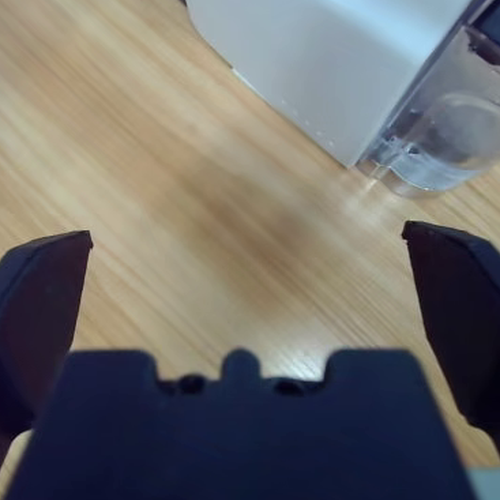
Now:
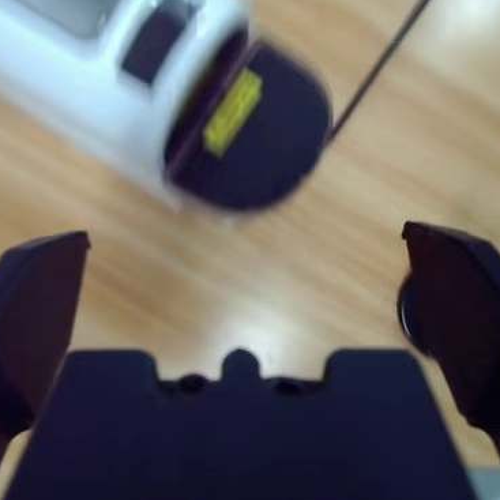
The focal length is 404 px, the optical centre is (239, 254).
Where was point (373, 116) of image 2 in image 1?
out of view
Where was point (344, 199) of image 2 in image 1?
out of view
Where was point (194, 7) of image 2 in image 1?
out of view
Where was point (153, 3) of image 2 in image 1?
out of view
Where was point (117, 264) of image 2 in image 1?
[262, 222]
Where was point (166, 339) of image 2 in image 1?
[306, 328]
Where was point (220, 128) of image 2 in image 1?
out of view
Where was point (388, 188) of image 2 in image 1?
out of view
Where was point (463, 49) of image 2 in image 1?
out of view
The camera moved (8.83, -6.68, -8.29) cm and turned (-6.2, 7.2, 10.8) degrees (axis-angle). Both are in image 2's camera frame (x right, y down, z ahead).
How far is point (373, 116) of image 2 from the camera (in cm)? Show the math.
Same point in image 1: out of view, so can't triangulate
Estimated depth ~ 40.8 cm
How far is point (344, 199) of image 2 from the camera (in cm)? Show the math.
Same point in image 1: out of view, so can't triangulate
Estimated depth ~ 40.5 cm
